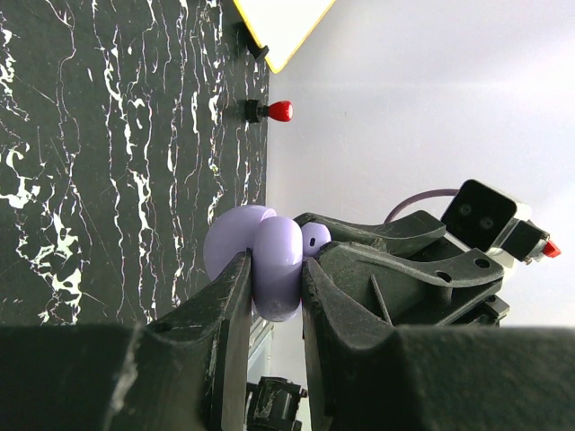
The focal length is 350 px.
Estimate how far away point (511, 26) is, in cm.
61.6
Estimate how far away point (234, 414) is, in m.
0.096
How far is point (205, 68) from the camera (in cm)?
46.7
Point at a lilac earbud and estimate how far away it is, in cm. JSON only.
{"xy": [316, 233], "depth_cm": 15.2}
